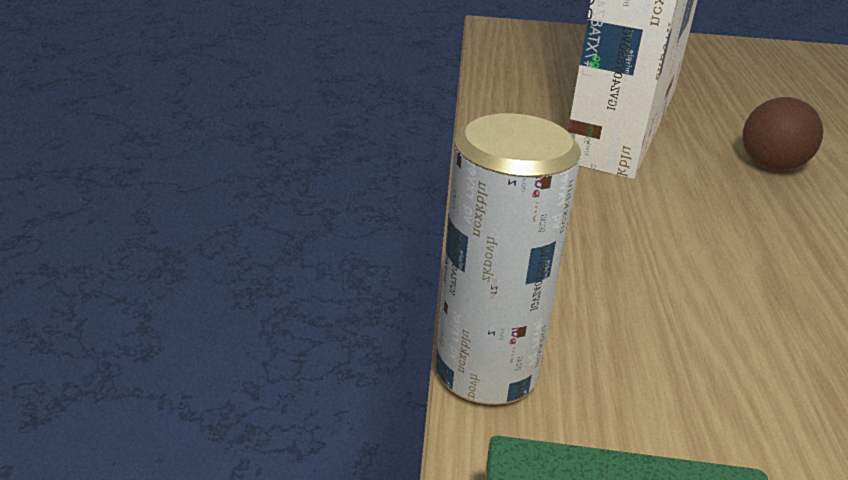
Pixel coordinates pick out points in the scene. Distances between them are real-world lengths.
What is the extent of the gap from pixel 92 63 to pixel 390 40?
990mm

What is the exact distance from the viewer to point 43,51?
8.075 ft

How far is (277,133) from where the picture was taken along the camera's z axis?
2.06 m

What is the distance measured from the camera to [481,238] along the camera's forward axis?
12.63 inches

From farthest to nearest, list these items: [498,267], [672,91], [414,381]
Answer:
[414,381] > [672,91] > [498,267]

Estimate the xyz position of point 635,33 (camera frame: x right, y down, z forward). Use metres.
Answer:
(0.145, -0.141, 0.525)

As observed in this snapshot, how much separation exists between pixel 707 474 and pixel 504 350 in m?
0.10

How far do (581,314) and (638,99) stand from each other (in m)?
0.19

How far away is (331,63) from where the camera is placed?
2514mm

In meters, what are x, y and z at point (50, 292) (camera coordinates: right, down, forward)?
(-0.707, 0.099, 1.449)

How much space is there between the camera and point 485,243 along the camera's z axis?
321 millimetres

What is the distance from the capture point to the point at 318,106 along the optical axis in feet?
7.30

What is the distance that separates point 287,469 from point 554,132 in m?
0.94

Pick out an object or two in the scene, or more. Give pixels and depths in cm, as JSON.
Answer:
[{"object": "can", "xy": [503, 253], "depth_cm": 32.1}]

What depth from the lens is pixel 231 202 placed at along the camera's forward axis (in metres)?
1.76

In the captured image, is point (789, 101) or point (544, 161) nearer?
point (544, 161)

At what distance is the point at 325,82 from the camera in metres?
2.38

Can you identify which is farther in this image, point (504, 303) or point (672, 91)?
point (672, 91)
